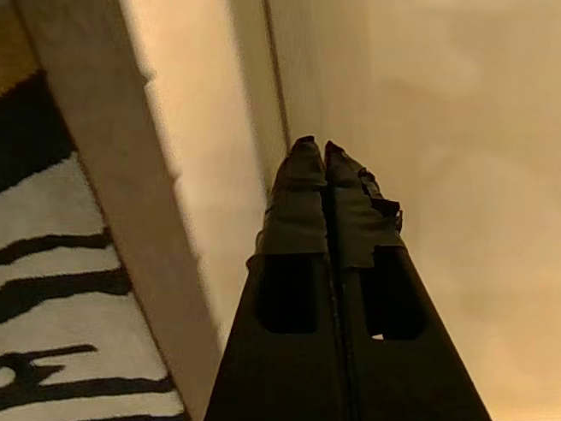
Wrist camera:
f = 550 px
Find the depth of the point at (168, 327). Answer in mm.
690 mm.
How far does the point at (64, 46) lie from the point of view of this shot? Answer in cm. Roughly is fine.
50 cm or so.
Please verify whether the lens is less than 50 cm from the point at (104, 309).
no
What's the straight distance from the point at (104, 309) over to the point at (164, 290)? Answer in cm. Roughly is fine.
7 cm
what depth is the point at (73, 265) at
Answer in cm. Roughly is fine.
62 cm, roughly.
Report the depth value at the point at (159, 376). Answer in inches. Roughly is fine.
Depth: 29 in.
